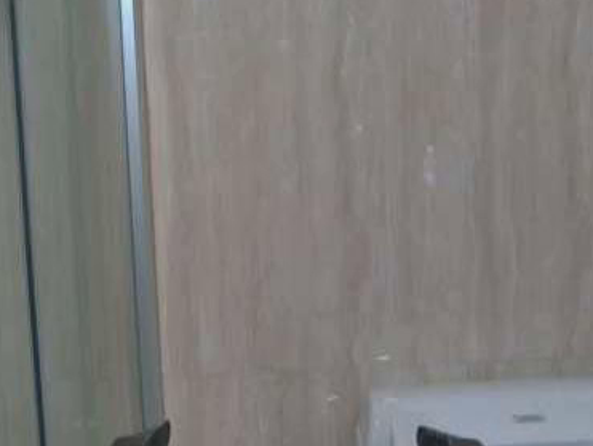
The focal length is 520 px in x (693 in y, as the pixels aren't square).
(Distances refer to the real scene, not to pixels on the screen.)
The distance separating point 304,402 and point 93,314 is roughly 39 centimeters.
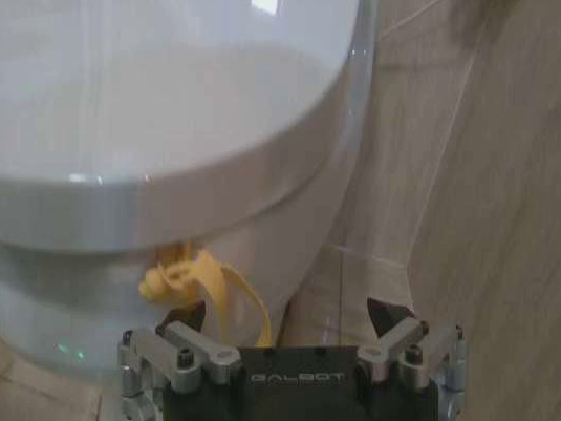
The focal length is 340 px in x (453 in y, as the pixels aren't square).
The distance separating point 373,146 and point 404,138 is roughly 7 centimeters.
